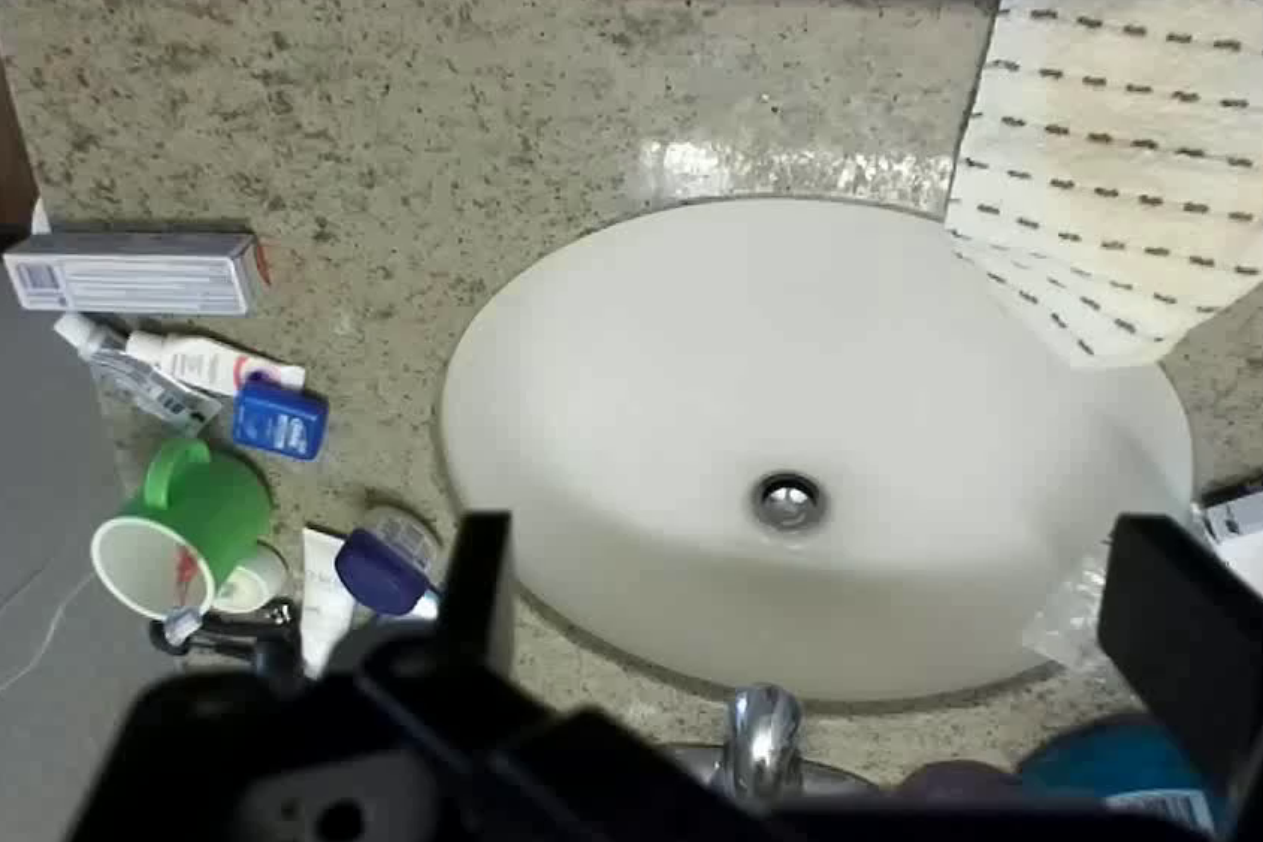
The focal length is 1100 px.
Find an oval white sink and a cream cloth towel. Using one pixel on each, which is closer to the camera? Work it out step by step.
Oval white sink: at (653, 383), depth ≈ 63.0 cm
Cream cloth towel: at (1190, 172), depth ≈ 46.1 cm
Depths: 46.1 < 63.0
Answer: cream cloth towel
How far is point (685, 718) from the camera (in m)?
0.734
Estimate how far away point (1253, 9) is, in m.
0.439
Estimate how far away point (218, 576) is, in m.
0.626
